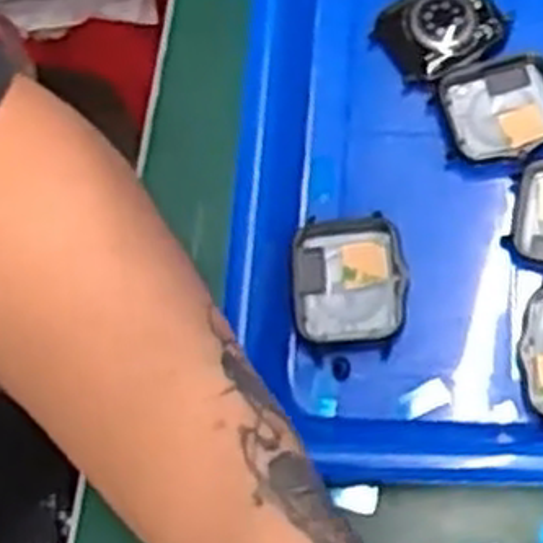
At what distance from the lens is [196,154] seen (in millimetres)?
410

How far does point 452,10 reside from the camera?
0.396m

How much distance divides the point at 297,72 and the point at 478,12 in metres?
0.071

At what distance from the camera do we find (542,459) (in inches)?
13.51

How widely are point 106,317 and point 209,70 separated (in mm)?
135

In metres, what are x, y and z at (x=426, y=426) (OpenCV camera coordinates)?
(0.051, 0.051, 0.368)

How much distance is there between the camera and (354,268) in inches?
15.15

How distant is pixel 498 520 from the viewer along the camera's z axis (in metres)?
0.367

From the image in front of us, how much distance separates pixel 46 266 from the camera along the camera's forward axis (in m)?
0.331

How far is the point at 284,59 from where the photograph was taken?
0.413 meters

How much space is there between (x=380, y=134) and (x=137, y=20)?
0.416m

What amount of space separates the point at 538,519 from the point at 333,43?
7.26 inches

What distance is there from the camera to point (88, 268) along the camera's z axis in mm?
329

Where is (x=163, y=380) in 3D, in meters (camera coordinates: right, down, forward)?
(-0.028, 0.029, 0.308)

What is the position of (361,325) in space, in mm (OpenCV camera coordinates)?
(31, 18, 378)

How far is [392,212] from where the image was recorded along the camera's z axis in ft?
1.279
